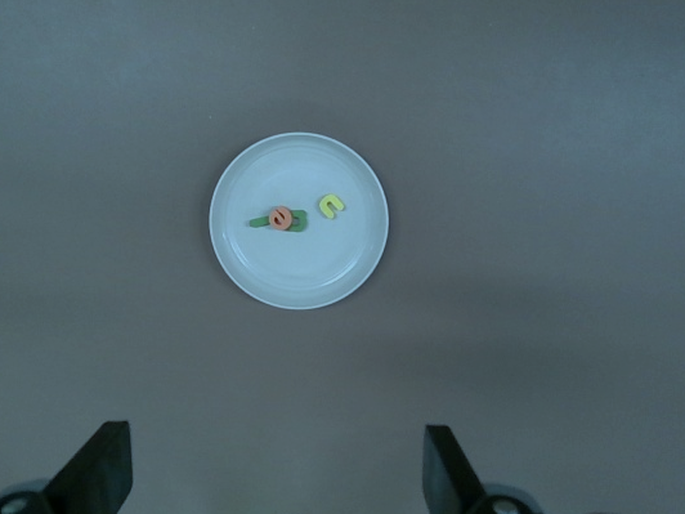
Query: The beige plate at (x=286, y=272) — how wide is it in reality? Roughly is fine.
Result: approx. 8 in
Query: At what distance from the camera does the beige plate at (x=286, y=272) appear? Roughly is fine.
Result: approx. 23 in
